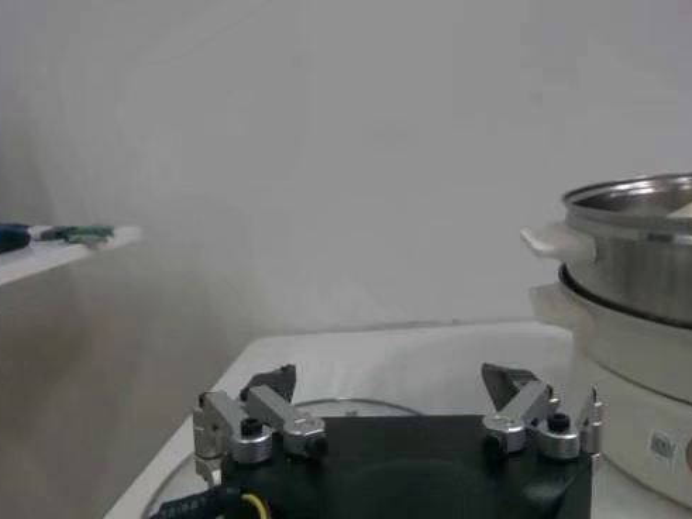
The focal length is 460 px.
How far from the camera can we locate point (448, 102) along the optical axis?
0.645m

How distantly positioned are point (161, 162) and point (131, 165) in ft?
0.161

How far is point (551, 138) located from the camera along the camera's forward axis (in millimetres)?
638

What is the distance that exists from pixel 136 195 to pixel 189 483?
0.477 meters

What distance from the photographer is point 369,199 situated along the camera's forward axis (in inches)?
27.38

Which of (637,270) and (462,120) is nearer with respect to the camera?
(637,270)

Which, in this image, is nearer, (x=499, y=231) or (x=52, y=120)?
(x=499, y=231)

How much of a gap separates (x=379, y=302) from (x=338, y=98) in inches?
12.32

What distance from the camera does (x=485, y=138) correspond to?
65.1cm

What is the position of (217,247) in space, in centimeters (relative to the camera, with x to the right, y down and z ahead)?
(-20.3, -1.9, 74.8)

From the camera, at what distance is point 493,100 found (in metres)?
0.636

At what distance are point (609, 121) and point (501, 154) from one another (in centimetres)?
15.2

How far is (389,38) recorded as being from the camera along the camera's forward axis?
0.636 metres

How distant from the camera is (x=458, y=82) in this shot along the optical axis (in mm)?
637

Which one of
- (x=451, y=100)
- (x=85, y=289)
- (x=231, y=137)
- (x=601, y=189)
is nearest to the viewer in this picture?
(x=601, y=189)

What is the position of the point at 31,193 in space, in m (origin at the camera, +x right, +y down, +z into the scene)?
(-0.508, -0.106, 0.767)

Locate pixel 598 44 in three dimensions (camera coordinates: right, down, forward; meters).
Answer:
(0.336, -0.286, 0.600)

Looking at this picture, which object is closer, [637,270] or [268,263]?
[637,270]

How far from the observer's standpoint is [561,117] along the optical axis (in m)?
0.629

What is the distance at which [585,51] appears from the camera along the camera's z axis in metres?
0.604

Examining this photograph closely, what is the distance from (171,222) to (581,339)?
0.616 m

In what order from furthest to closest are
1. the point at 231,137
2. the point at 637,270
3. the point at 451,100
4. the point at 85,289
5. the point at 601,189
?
the point at 85,289 > the point at 231,137 > the point at 451,100 > the point at 601,189 > the point at 637,270

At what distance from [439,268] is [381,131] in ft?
0.727
